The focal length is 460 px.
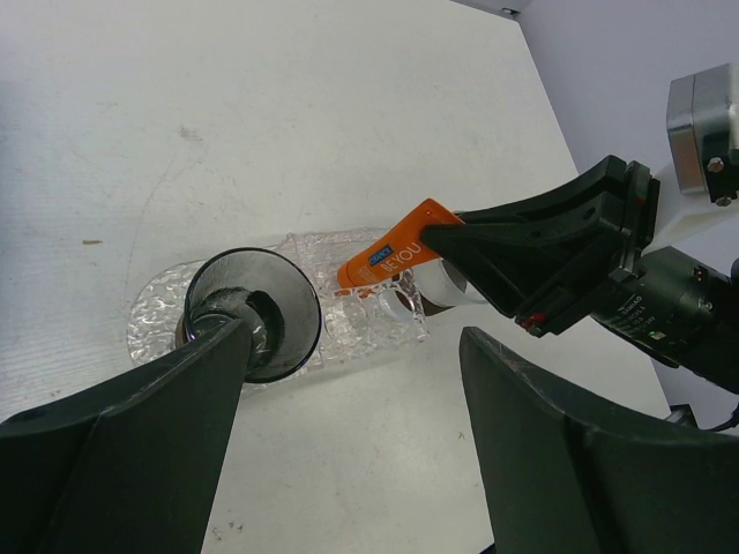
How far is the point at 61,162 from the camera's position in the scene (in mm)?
338

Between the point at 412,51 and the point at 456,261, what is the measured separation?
0.429m

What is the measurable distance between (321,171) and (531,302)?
0.896 ft

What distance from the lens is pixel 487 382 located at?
11.3cm

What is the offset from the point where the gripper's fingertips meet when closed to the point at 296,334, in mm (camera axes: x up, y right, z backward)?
(-17, -42, -150)

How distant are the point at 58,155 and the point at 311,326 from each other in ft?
0.782

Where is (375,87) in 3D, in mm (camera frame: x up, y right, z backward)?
(236, 11, -547)

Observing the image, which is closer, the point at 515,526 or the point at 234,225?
the point at 515,526

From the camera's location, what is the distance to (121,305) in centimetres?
33.2

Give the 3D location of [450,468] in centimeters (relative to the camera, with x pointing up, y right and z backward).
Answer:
(-18.2, 8.2, -44.3)

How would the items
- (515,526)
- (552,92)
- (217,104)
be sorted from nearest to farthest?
(515,526) < (217,104) < (552,92)

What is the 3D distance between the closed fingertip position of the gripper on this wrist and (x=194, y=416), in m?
0.057

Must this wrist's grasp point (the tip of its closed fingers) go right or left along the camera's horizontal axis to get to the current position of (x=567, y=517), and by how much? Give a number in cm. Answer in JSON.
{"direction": "right", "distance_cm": 3.6}

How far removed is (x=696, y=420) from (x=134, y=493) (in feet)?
2.756

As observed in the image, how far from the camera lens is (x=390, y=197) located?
506mm

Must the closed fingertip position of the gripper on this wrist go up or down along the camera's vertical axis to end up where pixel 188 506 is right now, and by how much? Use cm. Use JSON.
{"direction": "down", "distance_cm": 3.5}

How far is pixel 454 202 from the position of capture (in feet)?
1.837

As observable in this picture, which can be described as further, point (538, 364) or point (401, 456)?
point (538, 364)

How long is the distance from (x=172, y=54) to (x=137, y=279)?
0.721 ft

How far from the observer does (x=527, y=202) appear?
0.903 ft

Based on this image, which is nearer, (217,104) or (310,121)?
(217,104)

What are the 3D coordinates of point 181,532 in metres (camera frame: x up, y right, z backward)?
(-0.056, -0.042, -0.101)

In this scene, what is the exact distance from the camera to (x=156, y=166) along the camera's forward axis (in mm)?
376

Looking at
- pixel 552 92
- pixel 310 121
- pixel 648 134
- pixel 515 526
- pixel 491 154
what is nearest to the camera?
pixel 515 526

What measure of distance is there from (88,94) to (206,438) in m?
0.364

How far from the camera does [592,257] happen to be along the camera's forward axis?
22.9 centimetres

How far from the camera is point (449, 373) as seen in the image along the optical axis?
47.7 centimetres
